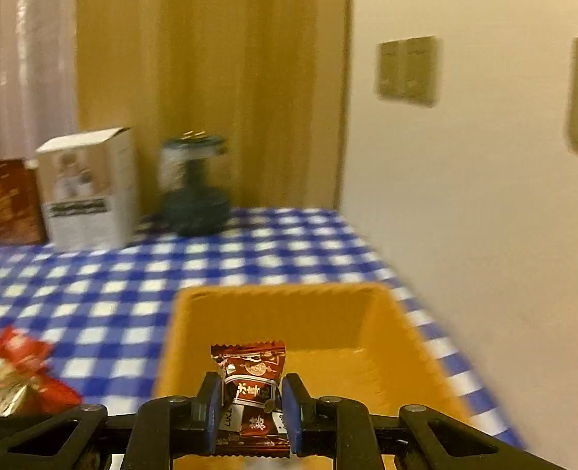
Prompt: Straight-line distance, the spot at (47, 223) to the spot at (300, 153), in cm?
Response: 48.0 centimetres

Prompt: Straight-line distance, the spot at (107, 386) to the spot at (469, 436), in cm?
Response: 33.7 centimetres

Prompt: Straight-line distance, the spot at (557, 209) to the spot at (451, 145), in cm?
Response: 17.3 centimetres

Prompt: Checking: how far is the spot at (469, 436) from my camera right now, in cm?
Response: 7.1 centimetres

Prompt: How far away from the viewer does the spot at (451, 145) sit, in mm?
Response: 414 millimetres

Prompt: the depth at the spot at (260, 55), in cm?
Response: 66.1 centimetres

